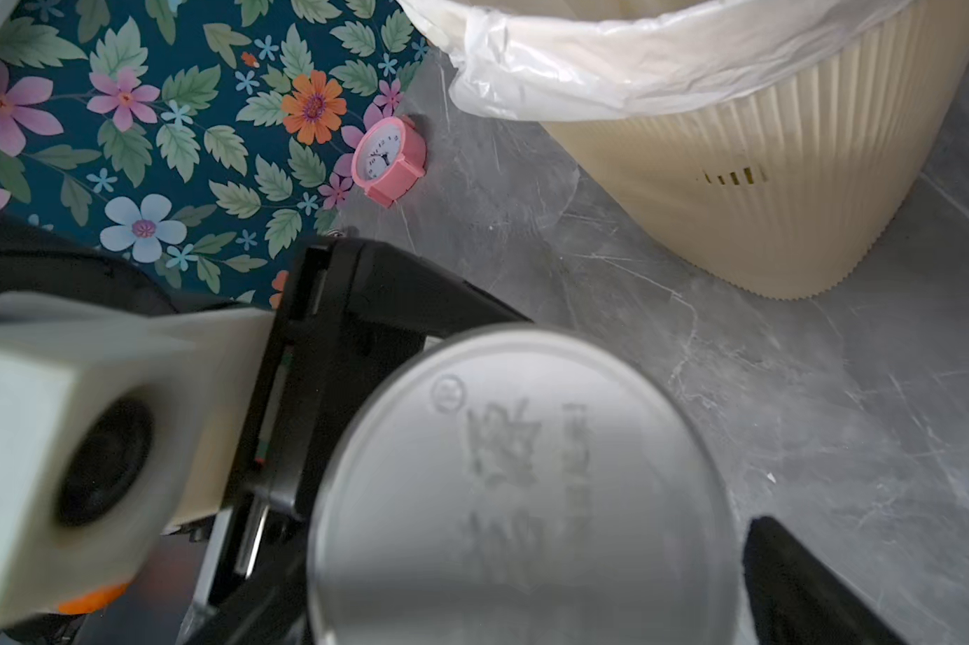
**Question:** In the gripper's frame, what is the left/right and up/down move toward the flat whitish round lid near <519, 522> in inches?
**Answer:** 0 inches left and 1 inch up

**Question:** In the gripper's frame, what is the left/right and up/down move toward the bin near <781, 215> in inches?
**Answer:** 5 inches right and 0 inches up

**Question:** how far ahead of the gripper tips is the bin near <781, 215> along its axis
Answer in inches.
**Answer:** 6 inches

